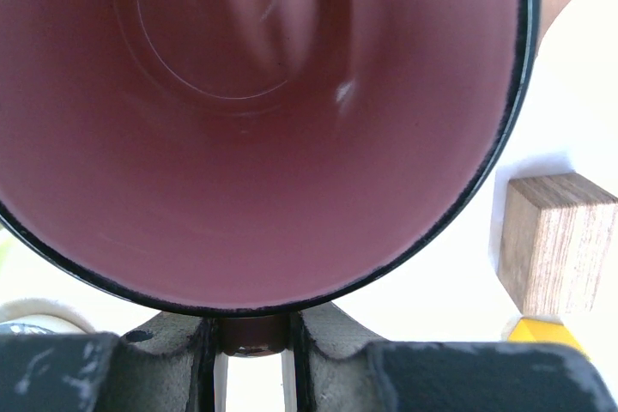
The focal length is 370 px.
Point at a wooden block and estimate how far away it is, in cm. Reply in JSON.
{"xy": [561, 210], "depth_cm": 15.0}
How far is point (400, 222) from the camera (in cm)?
8.0
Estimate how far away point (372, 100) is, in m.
0.105
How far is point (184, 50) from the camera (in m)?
0.139
